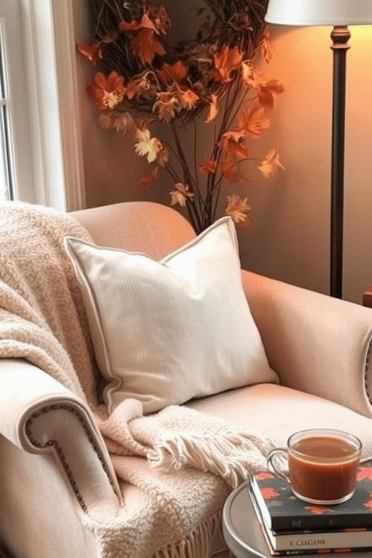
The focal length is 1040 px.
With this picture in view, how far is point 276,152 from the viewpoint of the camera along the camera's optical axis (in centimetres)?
295

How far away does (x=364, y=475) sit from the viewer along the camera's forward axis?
183cm

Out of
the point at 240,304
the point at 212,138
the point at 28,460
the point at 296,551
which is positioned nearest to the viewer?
the point at 296,551

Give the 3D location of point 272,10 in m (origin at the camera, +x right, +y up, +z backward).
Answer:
(0.21, 0.65, -2.53)

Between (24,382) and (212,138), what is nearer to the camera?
(24,382)

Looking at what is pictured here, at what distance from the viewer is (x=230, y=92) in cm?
294

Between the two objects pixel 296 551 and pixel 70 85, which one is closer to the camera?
pixel 296 551

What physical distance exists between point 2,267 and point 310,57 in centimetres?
111

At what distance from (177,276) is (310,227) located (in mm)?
711

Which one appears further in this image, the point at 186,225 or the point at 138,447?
the point at 186,225

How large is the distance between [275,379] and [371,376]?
257 mm

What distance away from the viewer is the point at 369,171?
9.27 ft

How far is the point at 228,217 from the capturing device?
8.71ft

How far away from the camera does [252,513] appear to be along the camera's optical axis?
5.90 ft

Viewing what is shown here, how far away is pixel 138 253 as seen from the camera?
245cm

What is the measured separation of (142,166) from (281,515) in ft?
5.28

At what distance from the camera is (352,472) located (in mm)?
1692

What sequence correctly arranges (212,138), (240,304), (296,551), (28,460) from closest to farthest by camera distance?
(296,551), (28,460), (240,304), (212,138)

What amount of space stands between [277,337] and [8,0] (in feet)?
3.50

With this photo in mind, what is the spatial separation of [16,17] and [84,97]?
0.90 feet

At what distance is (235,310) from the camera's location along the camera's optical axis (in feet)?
7.93

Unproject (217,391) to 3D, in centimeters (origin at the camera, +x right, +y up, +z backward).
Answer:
(7, -26, -237)

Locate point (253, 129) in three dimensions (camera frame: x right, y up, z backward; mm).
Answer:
(176, 392, -2722)
